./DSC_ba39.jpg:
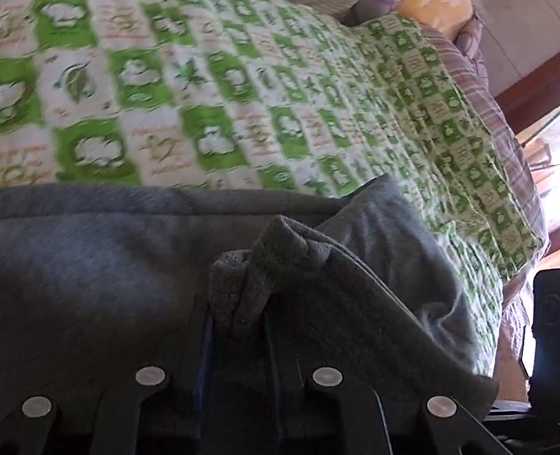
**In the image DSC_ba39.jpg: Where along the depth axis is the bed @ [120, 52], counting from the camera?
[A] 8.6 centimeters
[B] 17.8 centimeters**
B

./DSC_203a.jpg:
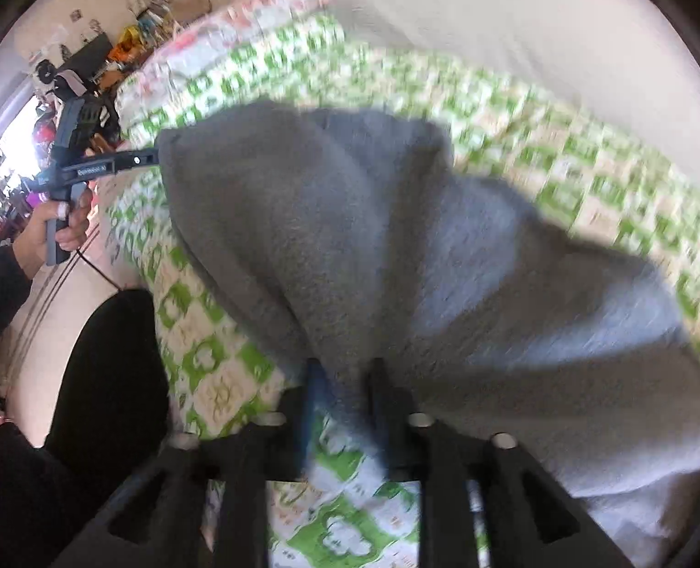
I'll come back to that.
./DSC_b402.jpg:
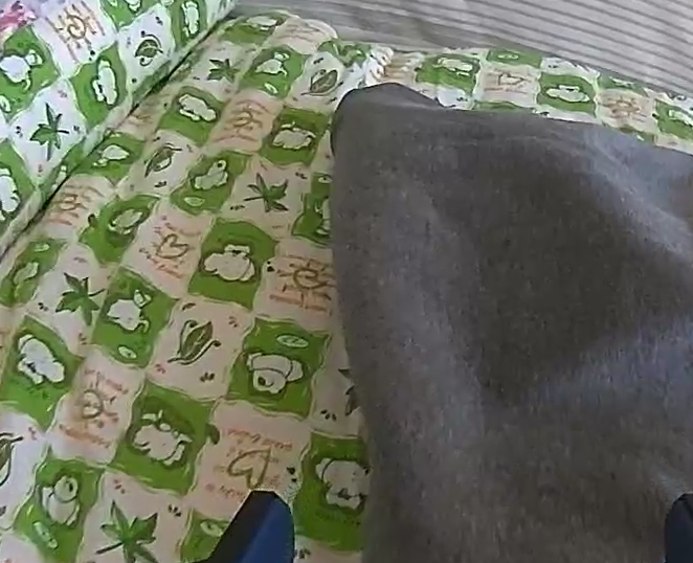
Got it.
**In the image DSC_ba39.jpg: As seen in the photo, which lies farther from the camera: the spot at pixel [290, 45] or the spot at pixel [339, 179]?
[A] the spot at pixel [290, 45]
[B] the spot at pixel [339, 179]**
A

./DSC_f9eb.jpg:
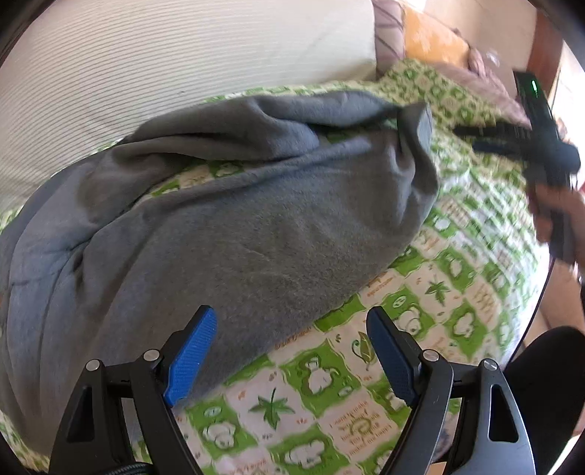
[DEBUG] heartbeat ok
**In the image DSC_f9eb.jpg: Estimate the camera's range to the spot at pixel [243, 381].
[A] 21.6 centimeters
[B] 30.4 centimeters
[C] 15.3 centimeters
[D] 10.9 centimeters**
D

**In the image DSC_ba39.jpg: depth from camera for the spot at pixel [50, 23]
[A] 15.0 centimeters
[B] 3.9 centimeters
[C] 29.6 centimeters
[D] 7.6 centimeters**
A

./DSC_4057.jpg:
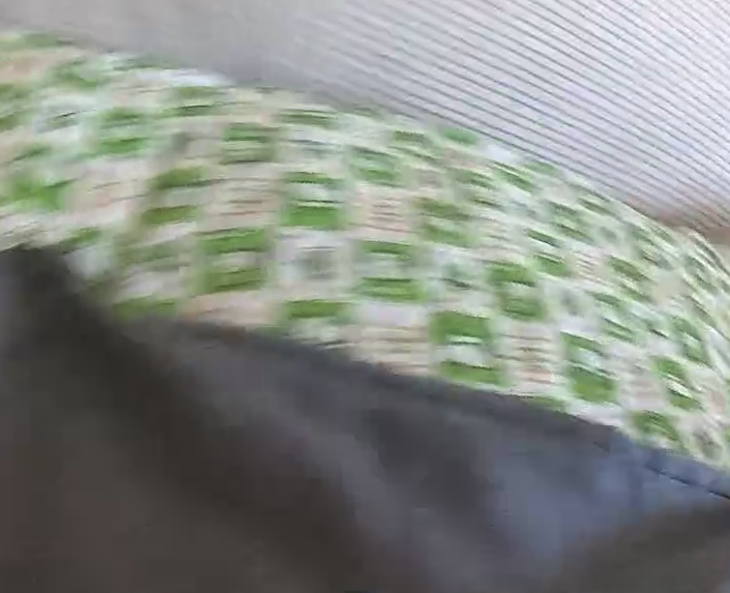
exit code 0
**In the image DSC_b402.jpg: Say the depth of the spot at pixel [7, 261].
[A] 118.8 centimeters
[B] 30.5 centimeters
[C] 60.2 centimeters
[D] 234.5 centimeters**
B

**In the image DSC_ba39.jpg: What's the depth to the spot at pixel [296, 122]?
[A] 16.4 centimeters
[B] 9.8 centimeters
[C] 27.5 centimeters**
C

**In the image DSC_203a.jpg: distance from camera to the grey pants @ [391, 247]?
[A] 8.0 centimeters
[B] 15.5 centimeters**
B

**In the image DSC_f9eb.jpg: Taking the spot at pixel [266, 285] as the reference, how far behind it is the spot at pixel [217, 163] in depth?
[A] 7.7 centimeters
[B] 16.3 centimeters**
A

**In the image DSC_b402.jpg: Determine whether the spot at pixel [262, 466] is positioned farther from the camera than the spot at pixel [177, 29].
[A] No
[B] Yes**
A

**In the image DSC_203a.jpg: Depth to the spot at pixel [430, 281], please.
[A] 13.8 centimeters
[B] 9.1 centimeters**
A

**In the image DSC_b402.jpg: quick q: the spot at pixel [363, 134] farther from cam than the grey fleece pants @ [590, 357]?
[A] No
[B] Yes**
B

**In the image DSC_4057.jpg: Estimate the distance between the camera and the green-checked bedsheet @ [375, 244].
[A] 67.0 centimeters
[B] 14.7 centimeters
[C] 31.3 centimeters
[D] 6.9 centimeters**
C

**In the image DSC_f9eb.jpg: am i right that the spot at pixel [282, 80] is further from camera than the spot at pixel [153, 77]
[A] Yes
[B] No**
A

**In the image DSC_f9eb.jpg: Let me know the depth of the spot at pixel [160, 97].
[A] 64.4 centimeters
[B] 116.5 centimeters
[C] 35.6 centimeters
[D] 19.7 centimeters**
C

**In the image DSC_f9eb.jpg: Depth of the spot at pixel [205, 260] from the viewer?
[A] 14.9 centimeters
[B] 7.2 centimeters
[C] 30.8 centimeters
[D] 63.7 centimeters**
A

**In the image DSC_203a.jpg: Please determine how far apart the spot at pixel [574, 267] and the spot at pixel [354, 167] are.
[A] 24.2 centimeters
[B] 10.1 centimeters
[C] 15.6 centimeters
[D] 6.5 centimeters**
C

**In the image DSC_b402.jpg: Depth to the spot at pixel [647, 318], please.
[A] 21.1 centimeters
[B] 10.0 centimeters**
A

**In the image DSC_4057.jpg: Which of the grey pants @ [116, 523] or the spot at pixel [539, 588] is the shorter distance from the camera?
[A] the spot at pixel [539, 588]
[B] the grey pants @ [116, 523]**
B

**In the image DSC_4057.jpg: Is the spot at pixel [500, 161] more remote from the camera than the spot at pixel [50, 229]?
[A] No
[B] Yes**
B

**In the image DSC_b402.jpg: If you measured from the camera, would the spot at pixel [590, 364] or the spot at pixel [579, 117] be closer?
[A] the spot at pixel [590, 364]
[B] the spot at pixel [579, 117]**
A

